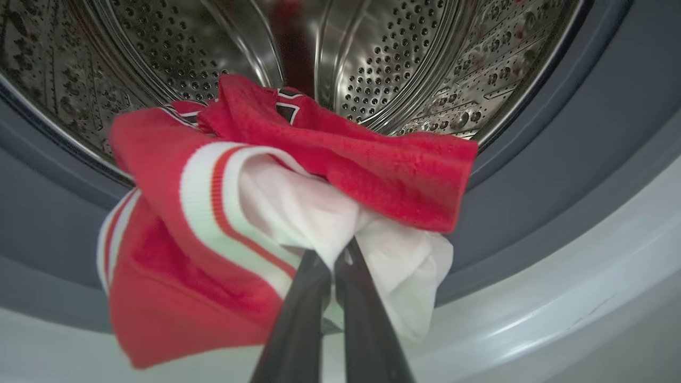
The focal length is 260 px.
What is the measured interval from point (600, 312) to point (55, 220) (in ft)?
0.94

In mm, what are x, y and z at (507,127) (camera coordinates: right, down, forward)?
(106, -38, 164)

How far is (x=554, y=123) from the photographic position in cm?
13.6

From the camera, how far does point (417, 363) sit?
17.6 centimetres

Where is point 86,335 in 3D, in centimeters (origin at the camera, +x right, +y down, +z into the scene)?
(-10.3, 6.0, 10.2)

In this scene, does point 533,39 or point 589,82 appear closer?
point 589,82

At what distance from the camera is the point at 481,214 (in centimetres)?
14.3

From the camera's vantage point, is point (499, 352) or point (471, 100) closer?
point (499, 352)

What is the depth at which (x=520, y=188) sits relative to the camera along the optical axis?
136 millimetres

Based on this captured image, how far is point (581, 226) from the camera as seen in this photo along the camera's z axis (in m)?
0.12

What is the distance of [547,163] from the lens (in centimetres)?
13.1

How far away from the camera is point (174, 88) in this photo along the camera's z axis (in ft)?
1.18

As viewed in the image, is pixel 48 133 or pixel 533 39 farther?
pixel 533 39

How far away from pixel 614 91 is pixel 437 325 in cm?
15.4

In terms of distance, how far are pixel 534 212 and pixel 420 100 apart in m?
0.32

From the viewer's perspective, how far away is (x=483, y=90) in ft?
1.02

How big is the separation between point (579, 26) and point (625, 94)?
5.7cm

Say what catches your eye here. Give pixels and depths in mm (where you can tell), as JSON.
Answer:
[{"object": "clothes", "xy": [345, 154]}, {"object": "grey gasket", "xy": [531, 175], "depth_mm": 135}, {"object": "steel drum", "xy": [399, 53], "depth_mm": 388}]
